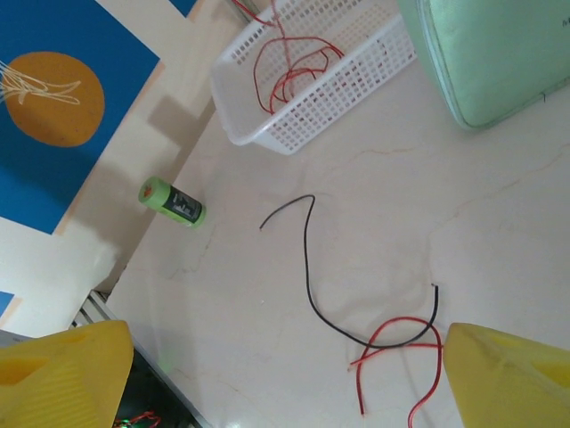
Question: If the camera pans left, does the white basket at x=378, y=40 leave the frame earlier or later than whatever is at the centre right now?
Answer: earlier

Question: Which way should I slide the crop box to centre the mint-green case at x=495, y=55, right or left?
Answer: right

